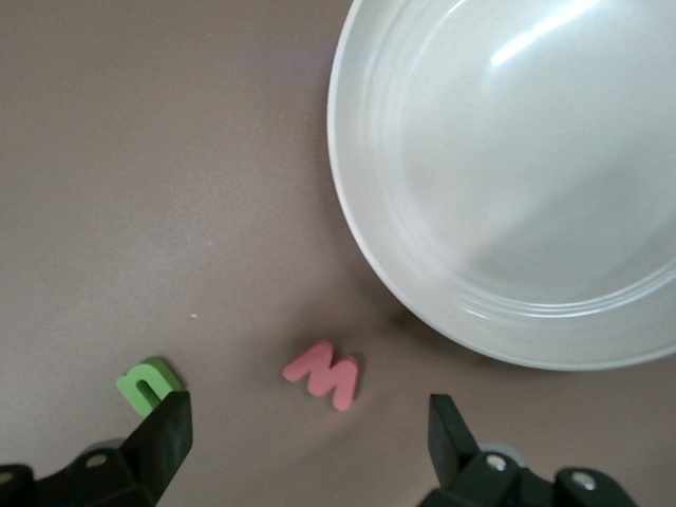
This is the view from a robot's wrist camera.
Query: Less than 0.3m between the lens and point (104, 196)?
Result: Yes
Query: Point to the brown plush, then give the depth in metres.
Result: I'd need a view that shows the brown plush, and this one doesn't.
